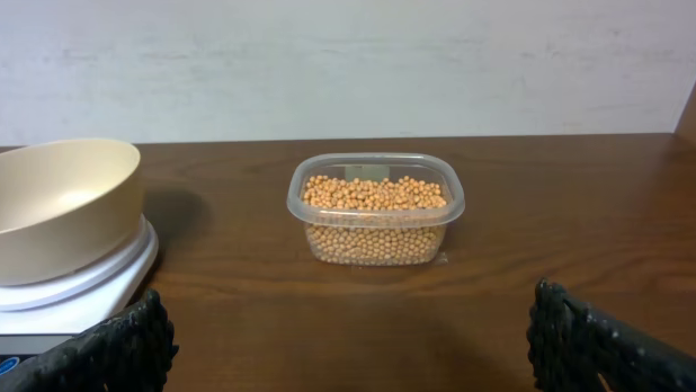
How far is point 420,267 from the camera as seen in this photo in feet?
1.15

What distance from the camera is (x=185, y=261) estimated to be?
362mm

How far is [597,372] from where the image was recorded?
66 millimetres

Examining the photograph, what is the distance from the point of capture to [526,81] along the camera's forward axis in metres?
0.58

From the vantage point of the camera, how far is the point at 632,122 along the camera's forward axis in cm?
62.0

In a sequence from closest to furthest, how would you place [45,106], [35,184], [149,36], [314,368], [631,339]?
1. [631,339]
2. [314,368]
3. [35,184]
4. [149,36]
5. [45,106]

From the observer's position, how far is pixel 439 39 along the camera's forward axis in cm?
54.3

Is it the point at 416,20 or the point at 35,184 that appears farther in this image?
the point at 416,20

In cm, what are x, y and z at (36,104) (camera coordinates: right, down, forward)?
(-49.8, -14.7, 57.1)

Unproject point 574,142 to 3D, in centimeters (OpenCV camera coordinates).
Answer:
(36.7, -8.7, 59.3)

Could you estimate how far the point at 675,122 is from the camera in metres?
0.62

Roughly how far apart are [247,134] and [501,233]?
0.42m

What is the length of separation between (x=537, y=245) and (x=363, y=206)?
0.19m

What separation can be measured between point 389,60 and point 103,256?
45.0cm

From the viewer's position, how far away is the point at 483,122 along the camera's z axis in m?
0.61

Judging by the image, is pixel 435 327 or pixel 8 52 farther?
pixel 8 52

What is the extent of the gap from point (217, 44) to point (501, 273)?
1.599 ft
